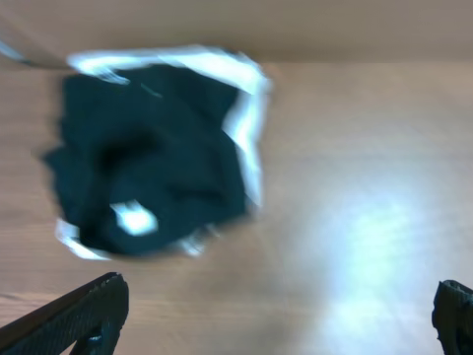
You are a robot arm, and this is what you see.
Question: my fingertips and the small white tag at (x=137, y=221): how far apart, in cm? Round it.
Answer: 28 cm.

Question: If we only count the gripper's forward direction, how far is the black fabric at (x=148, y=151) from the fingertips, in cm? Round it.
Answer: 25 cm.

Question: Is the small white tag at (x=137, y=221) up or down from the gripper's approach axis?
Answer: Down.

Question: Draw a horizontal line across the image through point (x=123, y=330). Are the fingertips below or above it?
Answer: Above.

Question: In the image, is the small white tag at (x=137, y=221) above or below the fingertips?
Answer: Above.

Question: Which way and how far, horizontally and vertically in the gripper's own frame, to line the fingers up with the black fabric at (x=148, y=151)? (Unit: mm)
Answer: Left by 145 mm and down by 52 mm.

